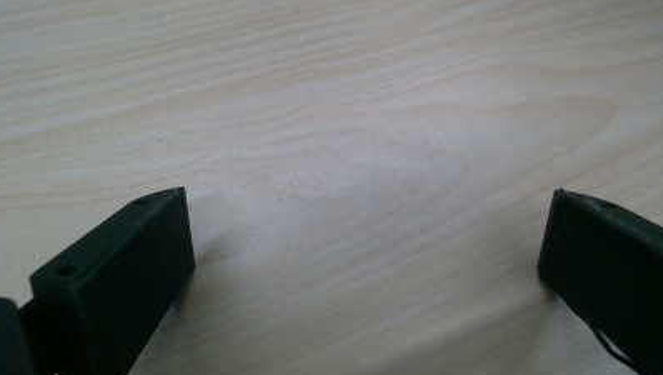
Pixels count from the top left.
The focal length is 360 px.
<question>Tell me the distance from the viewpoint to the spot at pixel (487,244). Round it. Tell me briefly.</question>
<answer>The spot at pixel (487,244) sits about 4in away.</answer>
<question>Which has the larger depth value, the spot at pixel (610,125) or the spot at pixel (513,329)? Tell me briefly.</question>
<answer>That's the spot at pixel (610,125).</answer>
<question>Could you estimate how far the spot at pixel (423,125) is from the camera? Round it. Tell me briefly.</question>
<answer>It's roughly 5in from the lens.</answer>
